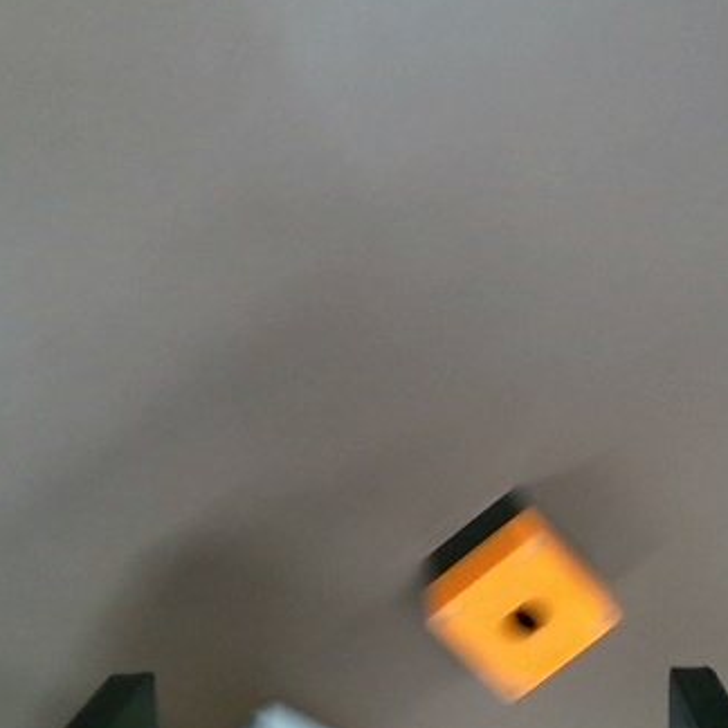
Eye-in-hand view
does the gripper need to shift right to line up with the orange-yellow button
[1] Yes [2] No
1

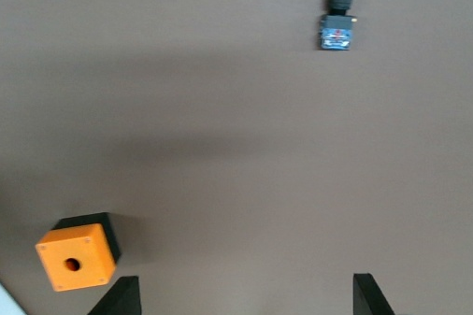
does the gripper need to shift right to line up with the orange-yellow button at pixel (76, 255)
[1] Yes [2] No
2

